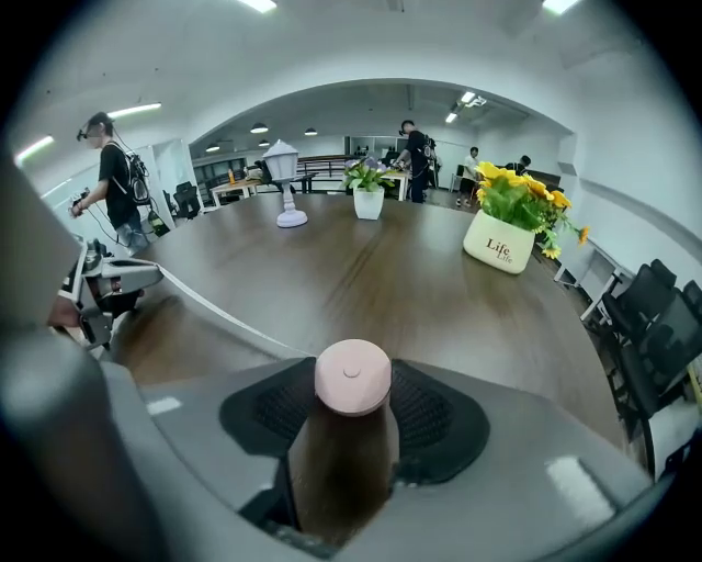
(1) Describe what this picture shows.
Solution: A gripper holds a round pink object with a pale strip stretching from it over a brown table with potted flowers and a small white lamp-shaped ornament, while people stand in the large room behind.
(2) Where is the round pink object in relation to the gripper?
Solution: The round pink object is between the two fingers of the gripper.
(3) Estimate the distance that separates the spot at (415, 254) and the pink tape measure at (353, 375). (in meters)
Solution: About 0.225 m
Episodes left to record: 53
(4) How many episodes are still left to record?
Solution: 53 episodes
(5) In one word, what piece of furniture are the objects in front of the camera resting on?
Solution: Table
